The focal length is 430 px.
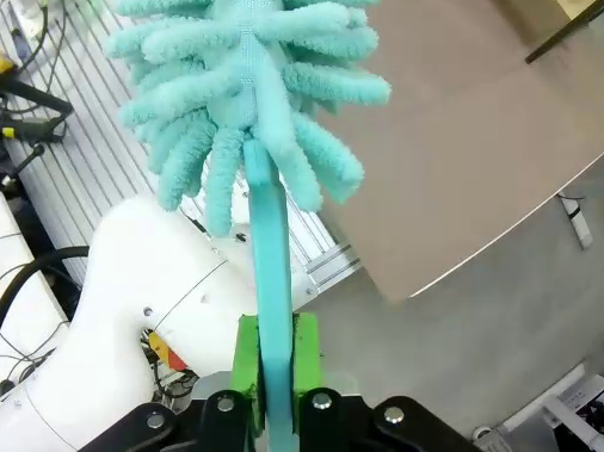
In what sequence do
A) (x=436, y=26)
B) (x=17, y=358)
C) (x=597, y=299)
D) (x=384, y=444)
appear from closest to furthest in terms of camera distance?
(x=384, y=444)
(x=436, y=26)
(x=17, y=358)
(x=597, y=299)

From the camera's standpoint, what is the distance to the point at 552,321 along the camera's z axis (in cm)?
142.0

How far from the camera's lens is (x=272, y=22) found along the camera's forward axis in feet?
0.291

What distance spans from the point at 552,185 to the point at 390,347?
0.971 metres

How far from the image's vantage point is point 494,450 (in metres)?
1.246

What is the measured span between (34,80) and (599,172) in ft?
6.207

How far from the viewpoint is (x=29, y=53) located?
0.796 m

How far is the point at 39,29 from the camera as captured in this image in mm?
789

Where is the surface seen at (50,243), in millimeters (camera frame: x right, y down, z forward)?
(-528, 38, 804)

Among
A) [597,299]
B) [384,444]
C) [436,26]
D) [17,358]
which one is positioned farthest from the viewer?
[597,299]

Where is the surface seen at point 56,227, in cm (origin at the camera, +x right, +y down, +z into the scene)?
(-51.0, 0.3, 80.1)

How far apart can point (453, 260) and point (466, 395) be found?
1.065 m

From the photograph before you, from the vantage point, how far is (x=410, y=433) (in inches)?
3.41

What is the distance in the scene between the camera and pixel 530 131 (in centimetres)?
61.5

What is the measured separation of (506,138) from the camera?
618mm

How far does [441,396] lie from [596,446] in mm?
617

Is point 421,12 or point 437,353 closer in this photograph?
point 421,12

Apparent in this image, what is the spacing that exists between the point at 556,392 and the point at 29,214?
1852 mm

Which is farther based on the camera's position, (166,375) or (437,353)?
(437,353)

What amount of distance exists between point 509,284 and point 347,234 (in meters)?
1.061

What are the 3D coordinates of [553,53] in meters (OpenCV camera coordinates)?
(0.432, -0.290, 0.607)

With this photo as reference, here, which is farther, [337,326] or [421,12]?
[337,326]

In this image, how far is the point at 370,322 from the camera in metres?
1.452
